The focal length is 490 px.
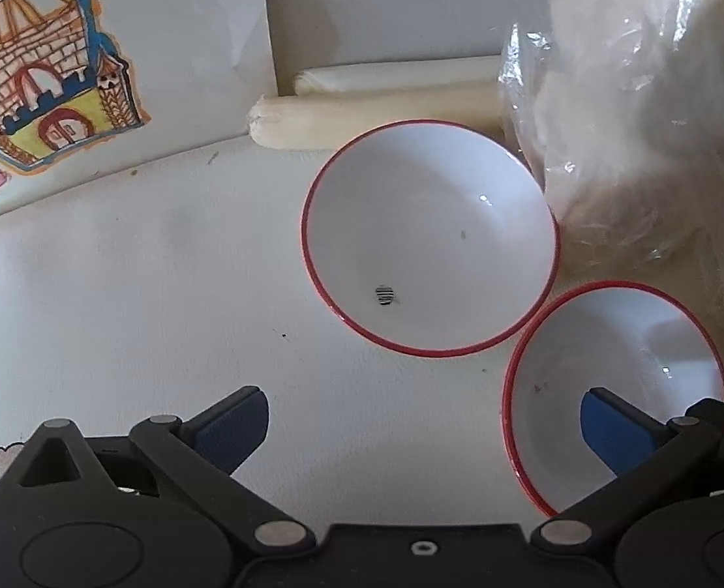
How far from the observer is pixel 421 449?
17.7cm

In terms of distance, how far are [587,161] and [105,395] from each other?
0.207 m

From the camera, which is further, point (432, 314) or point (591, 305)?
point (432, 314)

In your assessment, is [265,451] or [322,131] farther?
[322,131]

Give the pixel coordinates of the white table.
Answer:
(126,296)

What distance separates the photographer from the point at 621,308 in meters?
0.162

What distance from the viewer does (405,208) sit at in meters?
0.203

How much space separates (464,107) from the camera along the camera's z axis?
19.9 centimetres

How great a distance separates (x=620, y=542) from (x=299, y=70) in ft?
0.679

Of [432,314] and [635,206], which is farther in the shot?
[432,314]

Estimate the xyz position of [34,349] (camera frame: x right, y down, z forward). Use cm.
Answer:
(-15.7, 2.7, 19.1)

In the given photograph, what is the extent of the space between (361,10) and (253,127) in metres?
0.067

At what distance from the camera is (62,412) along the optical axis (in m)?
0.183

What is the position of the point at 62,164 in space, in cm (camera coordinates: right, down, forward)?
(-14.9, -6.0, 19.9)

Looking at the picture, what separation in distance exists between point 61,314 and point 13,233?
6.3 cm

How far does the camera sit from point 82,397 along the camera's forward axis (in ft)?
0.608

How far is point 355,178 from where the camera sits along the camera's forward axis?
0.184 metres

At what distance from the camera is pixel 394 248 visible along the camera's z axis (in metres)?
0.201
